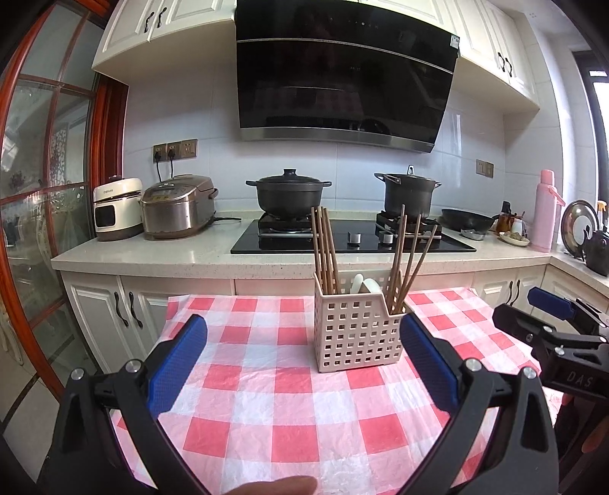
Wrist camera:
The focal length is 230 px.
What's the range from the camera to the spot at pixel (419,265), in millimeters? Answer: 346 mm
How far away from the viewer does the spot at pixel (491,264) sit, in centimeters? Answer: 59.1 cm
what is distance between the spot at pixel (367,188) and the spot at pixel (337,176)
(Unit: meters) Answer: 0.162 m
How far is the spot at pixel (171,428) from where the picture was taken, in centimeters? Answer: 20.7 cm
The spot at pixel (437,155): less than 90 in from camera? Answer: Yes
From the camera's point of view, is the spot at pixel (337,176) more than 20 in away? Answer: Yes
